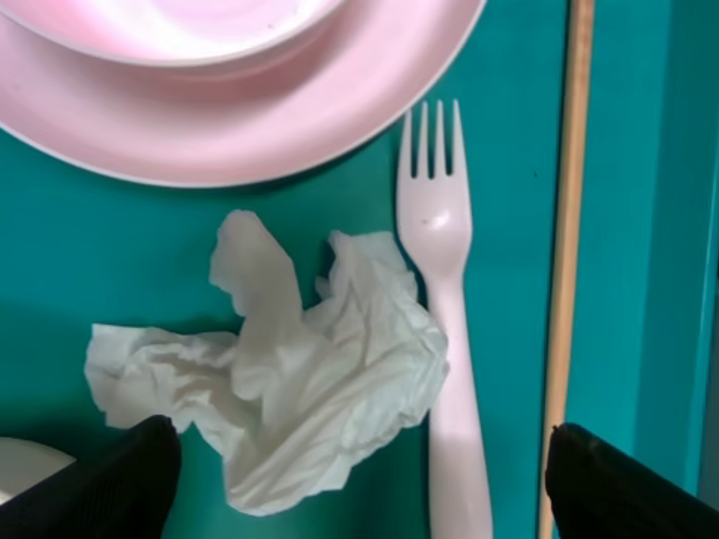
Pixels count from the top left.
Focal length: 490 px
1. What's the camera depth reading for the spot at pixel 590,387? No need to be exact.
7 inches
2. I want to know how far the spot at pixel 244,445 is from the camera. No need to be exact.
5 inches
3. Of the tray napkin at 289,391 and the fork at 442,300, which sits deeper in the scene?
the fork
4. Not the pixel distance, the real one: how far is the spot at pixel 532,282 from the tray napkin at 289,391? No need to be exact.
4 inches
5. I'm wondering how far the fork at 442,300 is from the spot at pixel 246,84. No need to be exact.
4 inches
